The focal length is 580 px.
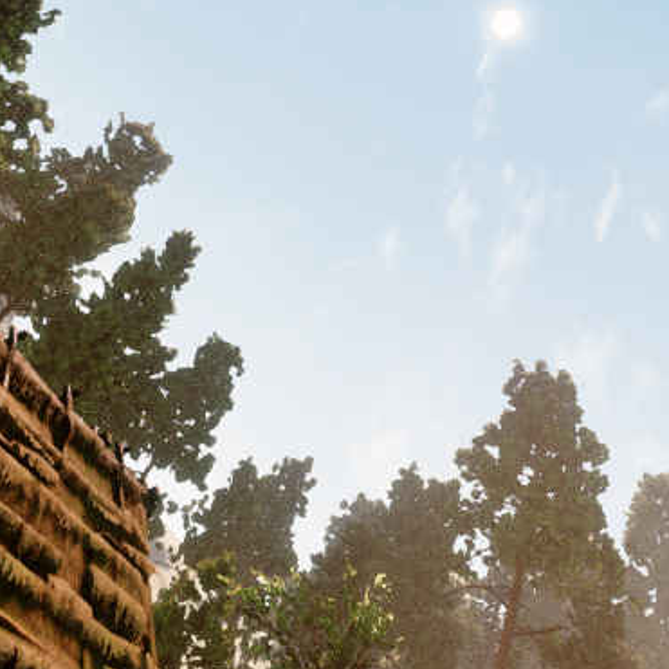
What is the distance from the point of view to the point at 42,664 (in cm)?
784

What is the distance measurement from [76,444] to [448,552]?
59.5 m

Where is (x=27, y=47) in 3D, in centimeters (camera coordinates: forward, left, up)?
(3217, 1780, 1683)

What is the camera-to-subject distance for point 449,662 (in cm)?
6423

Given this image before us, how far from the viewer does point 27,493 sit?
367 inches

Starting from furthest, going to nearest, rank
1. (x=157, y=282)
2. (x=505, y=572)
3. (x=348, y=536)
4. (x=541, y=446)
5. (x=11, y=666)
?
(x=505, y=572)
(x=541, y=446)
(x=348, y=536)
(x=157, y=282)
(x=11, y=666)

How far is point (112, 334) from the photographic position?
47045mm

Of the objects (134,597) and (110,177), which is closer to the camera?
(134,597)

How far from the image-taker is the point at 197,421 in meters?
56.6

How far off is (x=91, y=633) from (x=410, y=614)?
207 ft

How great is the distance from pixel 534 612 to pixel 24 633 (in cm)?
7854

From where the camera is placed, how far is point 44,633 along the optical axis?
8.48m

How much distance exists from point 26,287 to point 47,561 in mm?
42583

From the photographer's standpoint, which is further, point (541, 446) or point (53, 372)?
point (541, 446)

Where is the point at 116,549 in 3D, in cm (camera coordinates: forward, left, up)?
(1144, 407, -393)

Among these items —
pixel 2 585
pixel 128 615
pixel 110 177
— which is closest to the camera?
pixel 2 585

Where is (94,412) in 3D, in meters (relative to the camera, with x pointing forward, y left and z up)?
(48.09, 19.32, -5.92)

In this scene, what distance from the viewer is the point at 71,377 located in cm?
5067

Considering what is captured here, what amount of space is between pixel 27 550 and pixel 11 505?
0.69 m

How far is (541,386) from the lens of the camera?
69.9m

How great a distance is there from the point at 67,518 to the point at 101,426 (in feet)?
141

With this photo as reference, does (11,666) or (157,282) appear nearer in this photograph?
(11,666)

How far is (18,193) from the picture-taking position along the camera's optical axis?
161 ft
